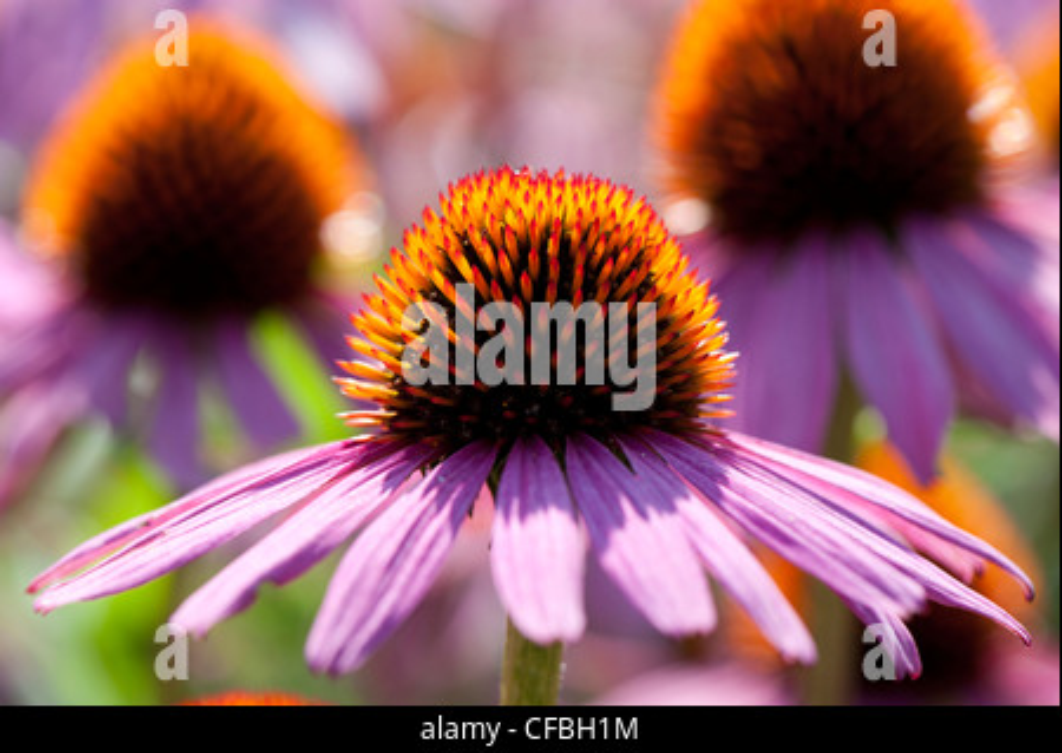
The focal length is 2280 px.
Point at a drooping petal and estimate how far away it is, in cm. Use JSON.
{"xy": [829, 537], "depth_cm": 19.0}
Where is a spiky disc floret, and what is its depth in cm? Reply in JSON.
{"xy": [529, 272], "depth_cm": 21.5}
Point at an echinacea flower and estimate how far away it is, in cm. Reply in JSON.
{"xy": [541, 459], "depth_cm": 20.1}
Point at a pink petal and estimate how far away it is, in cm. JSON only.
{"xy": [192, 525], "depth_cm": 20.1}
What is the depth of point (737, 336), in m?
0.284
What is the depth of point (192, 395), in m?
0.321
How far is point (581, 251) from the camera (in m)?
0.217
